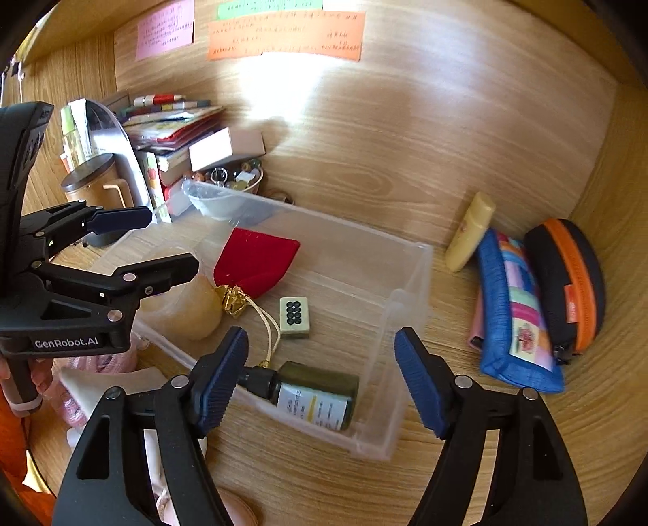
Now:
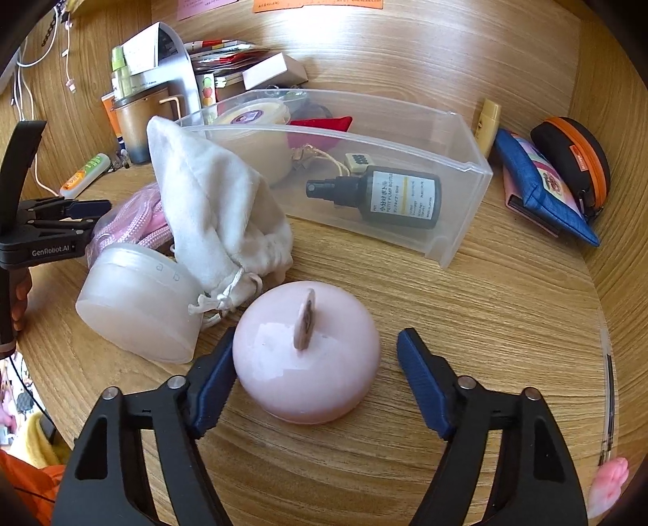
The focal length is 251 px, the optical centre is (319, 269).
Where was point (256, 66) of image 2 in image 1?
[202, 143]
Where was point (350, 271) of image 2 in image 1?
[262, 458]
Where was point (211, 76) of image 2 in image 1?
[152, 156]
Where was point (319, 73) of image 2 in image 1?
[278, 144]
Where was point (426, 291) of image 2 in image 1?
[327, 480]
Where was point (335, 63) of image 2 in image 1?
[297, 133]
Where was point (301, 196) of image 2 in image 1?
hidden
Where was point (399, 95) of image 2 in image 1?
[371, 179]
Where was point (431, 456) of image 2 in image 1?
out of view
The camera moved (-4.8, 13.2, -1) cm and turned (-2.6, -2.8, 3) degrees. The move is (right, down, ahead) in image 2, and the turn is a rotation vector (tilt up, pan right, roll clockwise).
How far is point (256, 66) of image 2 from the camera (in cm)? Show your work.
Same point in image 1: (202, 143)
Lens distortion: too large to triangulate
Depth by eye: about 26.1 cm
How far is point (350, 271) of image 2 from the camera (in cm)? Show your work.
Same point in image 1: (262, 458)
Lens distortion: too large to triangulate
Depth by eye: about 15.9 cm
